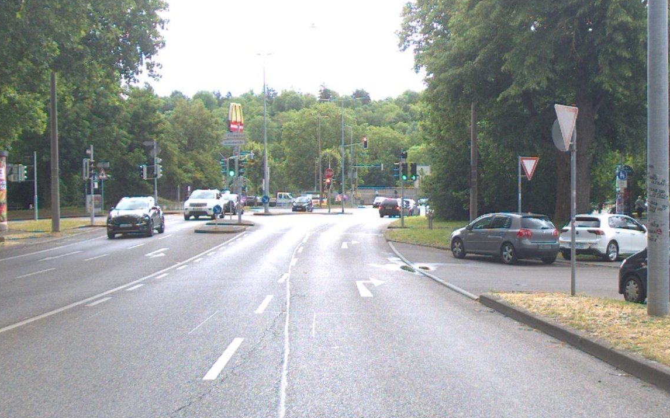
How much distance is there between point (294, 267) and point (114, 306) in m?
10.2

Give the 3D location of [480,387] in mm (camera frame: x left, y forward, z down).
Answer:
(-1350, 8664, 1583)

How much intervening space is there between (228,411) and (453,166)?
2108 inches

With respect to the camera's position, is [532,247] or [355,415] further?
[532,247]

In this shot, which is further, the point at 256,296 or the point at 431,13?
the point at 431,13

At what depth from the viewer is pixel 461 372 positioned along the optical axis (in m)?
9.57

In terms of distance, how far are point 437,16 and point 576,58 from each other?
15.6 meters

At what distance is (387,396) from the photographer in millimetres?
8393

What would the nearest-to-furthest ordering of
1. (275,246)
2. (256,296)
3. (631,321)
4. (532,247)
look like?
1. (631,321)
2. (256,296)
3. (532,247)
4. (275,246)

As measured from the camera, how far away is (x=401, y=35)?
5101 cm

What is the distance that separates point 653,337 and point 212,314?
6.89m

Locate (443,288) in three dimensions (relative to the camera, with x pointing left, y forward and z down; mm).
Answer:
(-2309, 20044, 1614)

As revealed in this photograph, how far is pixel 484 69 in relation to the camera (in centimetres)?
3602

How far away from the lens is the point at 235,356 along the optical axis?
1058 centimetres

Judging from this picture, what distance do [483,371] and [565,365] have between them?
0.96m

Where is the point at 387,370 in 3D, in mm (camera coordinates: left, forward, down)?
(-537, 9717, 1587)

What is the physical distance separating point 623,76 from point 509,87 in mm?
4150

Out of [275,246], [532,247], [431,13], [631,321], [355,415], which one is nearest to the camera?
[355,415]

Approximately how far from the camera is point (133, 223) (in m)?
41.4

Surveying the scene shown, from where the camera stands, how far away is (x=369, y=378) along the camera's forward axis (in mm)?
9228

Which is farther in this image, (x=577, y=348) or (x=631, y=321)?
(x=631, y=321)

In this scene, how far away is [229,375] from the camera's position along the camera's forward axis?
934 centimetres

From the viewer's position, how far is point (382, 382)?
9.06 metres
